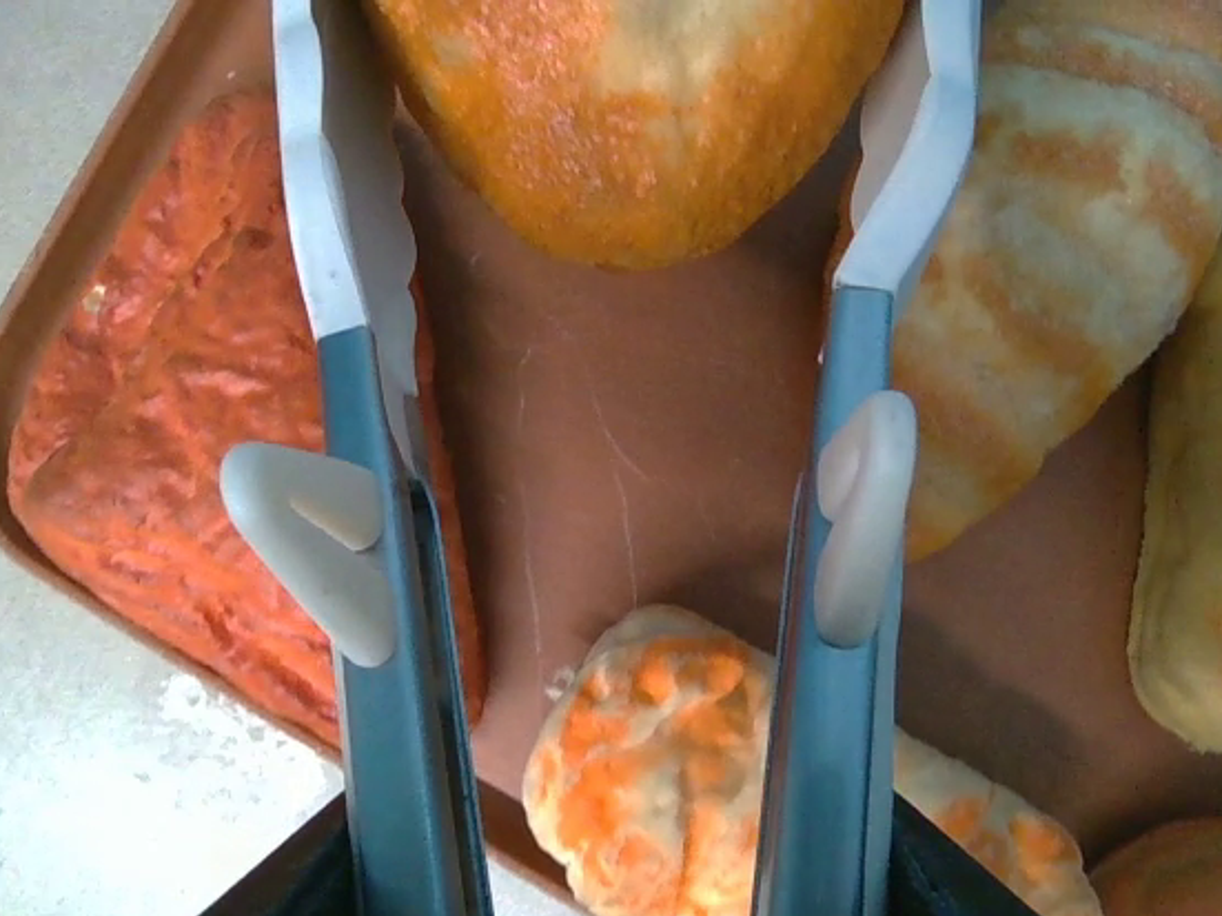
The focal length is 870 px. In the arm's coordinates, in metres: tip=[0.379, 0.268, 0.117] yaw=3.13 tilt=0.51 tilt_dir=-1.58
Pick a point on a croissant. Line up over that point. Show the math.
Croissant: at (1218, 626)
Where the gripper would land: (617, 720)
Error right in the picture ≈ 0.119 m
Error up in the picture ≈ 0.013 m
Picture right, in the arm's axes = (cos(yaw), sin(yaw)) = (cos(3.13), sin(3.13)) = (-1.000, 0.012)
Picture up, in the arm's axes = (-sin(yaw), cos(yaw)) = (-0.012, -1.000)
Move = error right × picture right + error up × picture up = 0.119 × (-1.000, 0.012) + 0.013 × (-0.012, -1.000) = (-0.119, -0.012) m
Goal = tip + move = (0.379, 0.268) + (-0.119, -0.012) = (0.260, 0.256) m
Distance to move = √((-0.119)² + (-0.012)²) = 0.120 m
Lined up before the move (within 0.02 m)? 0.120 ≥ 0.02, so no
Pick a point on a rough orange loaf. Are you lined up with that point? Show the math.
Rough orange loaf: at (642, 786)
Where the gripper would land: (617, 720)
Error right in the picture ≈ 0.004 m
Error up in the picture ≈ -0.012 m
Picture right, in the arm's axes = (cos(yaw), sin(yaw)) = (cos(3.13), sin(3.13)) = (-1.000, 0.012)
Picture up, in the arm's axes = (-sin(yaw), cos(yaw)) = (-0.012, -1.000)
Move = error right × picture right + error up × picture up = 0.004 × (-1.000, 0.012) + (-0.012) × (-0.012, -1.000) = (-0.004, 0.012) m
Goal = tip + move = (0.379, 0.268) + (-0.004, 0.012) = (0.375, 0.280) m
Distance to move = √((-0.004)² + 0.012²) = 0.013 m
Lined up (within 0.02 m)? 0.013 < 0.02, so yes
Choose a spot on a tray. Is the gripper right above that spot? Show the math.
Tray: at (628, 411)
Where the gripper would land: (617, 720)
Error right in the picture ≈ 0.002 m
Error up in the picture ≈ 0.061 m
Picture right, in the arm's axes = (cos(yaw), sin(yaw)) = (cos(3.13), sin(3.13)) = (-1.000, 0.012)
Picture up, in the arm's axes = (-sin(yaw), cos(yaw)) = (-0.012, -1.000)
Move = error right × picture right + error up × picture up = 0.002 × (-1.000, 0.012) + 0.061 × (-0.012, -1.000) = (-0.003, -0.061) m
Goal = tip + move = (0.379, 0.268) + (-0.003, -0.061) = (0.376, 0.207) m
Distance to move = √((-0.003)² + (-0.061)²) = 0.061 m
Lined up (within 0.02 m)? 0.061 ≥ 0.02, so no
